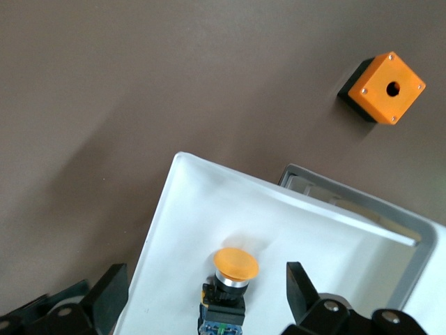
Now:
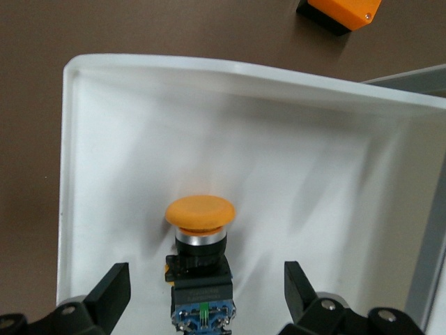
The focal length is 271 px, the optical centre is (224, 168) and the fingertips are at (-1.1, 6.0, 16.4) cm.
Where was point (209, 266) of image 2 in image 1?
[232, 301]
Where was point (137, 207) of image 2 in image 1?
[195, 244]
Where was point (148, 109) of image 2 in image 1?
[217, 188]
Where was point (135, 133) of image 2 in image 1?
[204, 198]
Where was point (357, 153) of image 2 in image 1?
[351, 243]
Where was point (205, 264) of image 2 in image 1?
[231, 299]
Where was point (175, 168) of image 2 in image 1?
[224, 226]
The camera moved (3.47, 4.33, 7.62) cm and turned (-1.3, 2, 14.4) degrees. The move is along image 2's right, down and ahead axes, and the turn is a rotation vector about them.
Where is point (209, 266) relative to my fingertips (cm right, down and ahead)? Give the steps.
Same point in image 1: (232, 301)
Lens distortion: small
Without the rotation = (232, 301) rotated by (1.3, -2, -14.4) degrees = (254, 288)
Shift in x = 254 - 209 = 45 px
Pixels from centre = 254 - 224 = 30 px
Depth = (focal length * move right - pixels from centre * move ahead) / shift = (271 * 3.47 - 30 * 7.62) / 45 = (940.37 - 228.6) / 45 = 711.77 / 45 = 15.8 cm
Right of the camera = (x - centre x) * depth / focal length = (209 - 224) * 15.8 / 271 = -0.9 cm
Down from the camera = (y - centre y) * depth / focal length = (266 - 168) * 15.8 / 271 = 5.7 cm
From the fingertips = (right, down, depth) - fingertips = (-0.9, 5.7, 15.8) - (-1.1, 6.0, 16.4) = (0.2, -0.3, -0.6) cm
Between the fingers? yes
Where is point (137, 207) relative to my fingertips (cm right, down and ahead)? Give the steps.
Same point in image 1: (195, 244)
Lens distortion: small
Without the rotation = (195, 244) rotated by (1.3, -2, -14.4) degrees = (205, 244)
Shift in x = 205 - 137 = 68 px
Pixels from centre = 205 - 224 = -19 px
Depth = (focal length * move right - pixels from centre * move ahead) / shift = (271 * 3.47 - (-19) * 7.62) / 68 = (940.37 - (-144.78)) / 68 = 1085.15 / 68 = 16.0 cm
Right of the camera = (x - centre x) * depth / focal length = (137 - 224) * 16.0 / 271 = -5.1 cm
Down from the camera = (y - centre y) * depth / focal length = (207 - 168) * 16.0 / 271 = 2.3 cm
From the fingertips = (right, down, depth) - fingertips = (-5.1, 2.3, 16.0) - (-1.1, 6.0, 16.4) = (-4.0, -3.7, -0.4) cm
Between the fingers? no
